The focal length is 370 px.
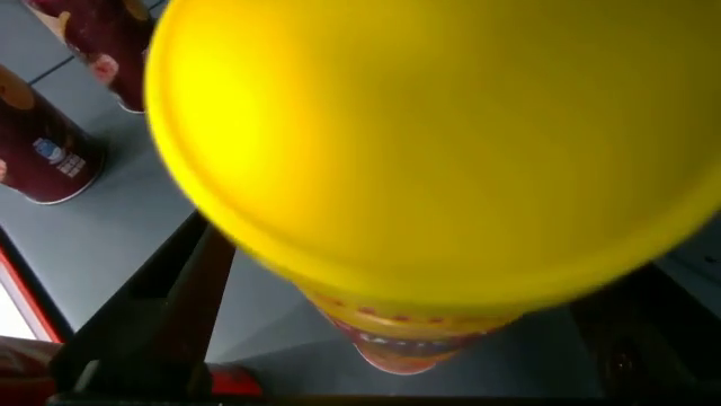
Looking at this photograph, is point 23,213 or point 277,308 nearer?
point 277,308

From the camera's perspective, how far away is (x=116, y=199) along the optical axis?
287 millimetres

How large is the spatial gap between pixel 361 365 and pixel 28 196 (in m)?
0.28

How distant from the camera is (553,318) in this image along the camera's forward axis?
22.2cm

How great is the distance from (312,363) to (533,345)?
13.0 cm

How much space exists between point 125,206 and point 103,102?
0.13 m

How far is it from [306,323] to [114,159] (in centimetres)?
21.6

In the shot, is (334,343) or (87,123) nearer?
(334,343)

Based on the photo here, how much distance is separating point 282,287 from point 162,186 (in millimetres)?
131

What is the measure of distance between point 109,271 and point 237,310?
3.94 inches

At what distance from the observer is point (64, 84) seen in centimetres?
35.8

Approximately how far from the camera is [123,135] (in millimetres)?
315

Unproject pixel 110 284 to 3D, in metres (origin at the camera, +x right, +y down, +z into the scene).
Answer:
(-0.170, 0.055, 0.253)

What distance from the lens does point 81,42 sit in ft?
0.82

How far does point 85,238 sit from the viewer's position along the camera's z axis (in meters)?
0.27

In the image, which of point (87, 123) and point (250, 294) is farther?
point (87, 123)

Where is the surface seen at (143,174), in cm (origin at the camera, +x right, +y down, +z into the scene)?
(-17.2, -2.4, 29.5)

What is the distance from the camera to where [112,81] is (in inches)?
11.09

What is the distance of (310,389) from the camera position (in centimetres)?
21.3

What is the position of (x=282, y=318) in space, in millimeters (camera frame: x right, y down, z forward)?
(-48, 72, 233)

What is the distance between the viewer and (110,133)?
1.043 feet
